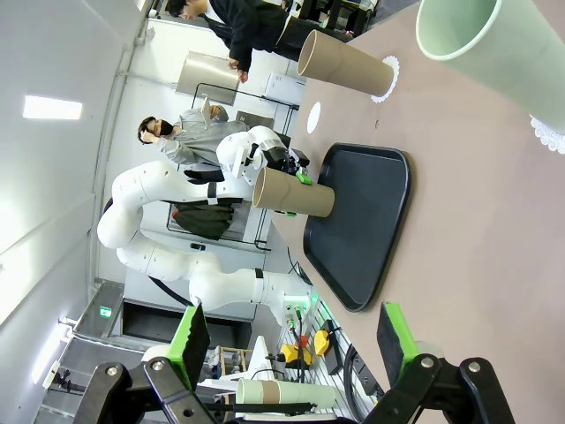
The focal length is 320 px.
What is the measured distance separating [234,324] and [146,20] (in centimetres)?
497.7

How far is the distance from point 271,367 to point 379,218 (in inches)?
33.46

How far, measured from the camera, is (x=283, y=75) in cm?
413.9

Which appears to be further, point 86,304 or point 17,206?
point 86,304

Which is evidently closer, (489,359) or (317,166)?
(489,359)

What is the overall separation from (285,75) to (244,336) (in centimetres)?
402.8

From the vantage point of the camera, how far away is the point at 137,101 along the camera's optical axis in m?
3.717

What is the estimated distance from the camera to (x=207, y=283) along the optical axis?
0.888 metres

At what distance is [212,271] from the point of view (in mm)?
933

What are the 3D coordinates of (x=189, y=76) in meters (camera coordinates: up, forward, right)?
(1.902, 3.816, -1.255)

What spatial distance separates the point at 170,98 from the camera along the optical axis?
3.833 m

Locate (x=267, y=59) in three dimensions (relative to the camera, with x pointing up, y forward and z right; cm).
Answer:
(221.7, 404.1, -23.1)

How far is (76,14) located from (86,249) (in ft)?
9.583

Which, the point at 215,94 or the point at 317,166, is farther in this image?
the point at 215,94

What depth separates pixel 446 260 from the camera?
0.337 meters

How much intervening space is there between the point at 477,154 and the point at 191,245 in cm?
440.2

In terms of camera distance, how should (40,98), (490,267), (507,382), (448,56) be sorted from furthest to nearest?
1. (40,98)
2. (490,267)
3. (507,382)
4. (448,56)

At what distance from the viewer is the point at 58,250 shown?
2.852 metres

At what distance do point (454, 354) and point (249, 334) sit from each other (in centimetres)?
477.7

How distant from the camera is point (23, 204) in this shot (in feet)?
6.850

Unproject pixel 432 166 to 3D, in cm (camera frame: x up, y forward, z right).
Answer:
(7.1, 38.8, 19.3)

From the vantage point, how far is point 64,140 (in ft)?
8.522

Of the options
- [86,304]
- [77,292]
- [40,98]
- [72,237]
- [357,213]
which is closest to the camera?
[357,213]
